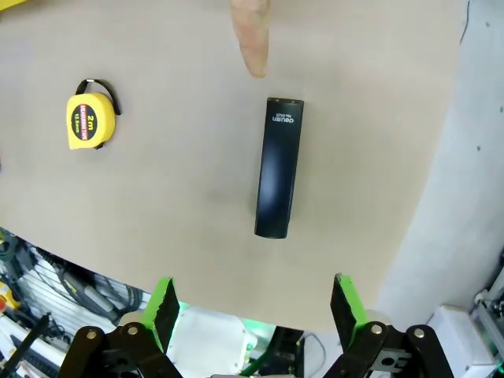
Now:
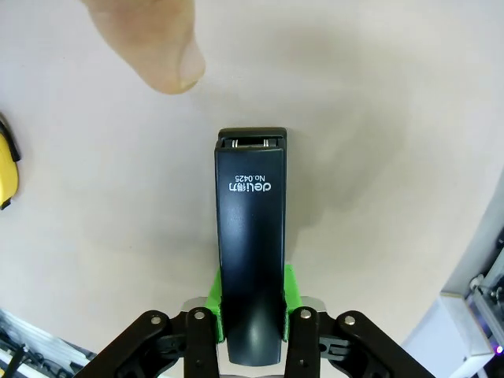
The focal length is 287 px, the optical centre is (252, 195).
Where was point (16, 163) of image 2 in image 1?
[116, 116]
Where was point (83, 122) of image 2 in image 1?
[176, 91]
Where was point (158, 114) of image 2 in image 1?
[227, 89]
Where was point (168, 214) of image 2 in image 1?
[225, 151]
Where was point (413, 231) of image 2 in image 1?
[380, 170]
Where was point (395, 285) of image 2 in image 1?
[373, 213]
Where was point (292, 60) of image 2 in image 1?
[302, 63]
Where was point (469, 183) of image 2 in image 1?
[416, 138]
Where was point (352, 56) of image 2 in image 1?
[334, 61]
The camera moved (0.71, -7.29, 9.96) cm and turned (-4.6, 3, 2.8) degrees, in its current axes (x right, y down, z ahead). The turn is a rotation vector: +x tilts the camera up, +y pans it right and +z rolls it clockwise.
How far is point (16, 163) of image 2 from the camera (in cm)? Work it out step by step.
Match in image 1: (116, 116)
Lens distortion: too large to triangulate
Depth by eye ≈ 15.4 cm
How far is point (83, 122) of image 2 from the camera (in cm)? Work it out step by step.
Match in image 1: (176, 91)
Lens distortion: too large to triangulate
Depth by eye ≈ 14.0 cm
